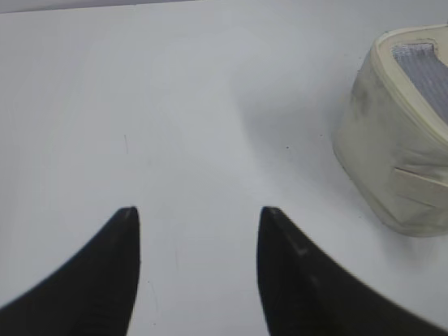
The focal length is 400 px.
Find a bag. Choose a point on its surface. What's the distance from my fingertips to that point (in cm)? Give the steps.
Where the fingertips would meet: pixel (197, 245), depth ≈ 12.0 cm
Bag: pixel (392, 133), depth ≈ 34.9 cm
Ahead = object depth - fingertip depth = 34.9 - 12.0 = 22.9 cm
Right of the fingertips ≈ 17.4 cm
Down from the fingertips ≈ -3.0 cm
Distance = √(ahead² + right² + down²) = √(22.9² + 17.4² + (-3.0)²) = 28.9 cm
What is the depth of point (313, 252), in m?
0.090
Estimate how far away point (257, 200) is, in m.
0.420
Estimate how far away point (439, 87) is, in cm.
34.2
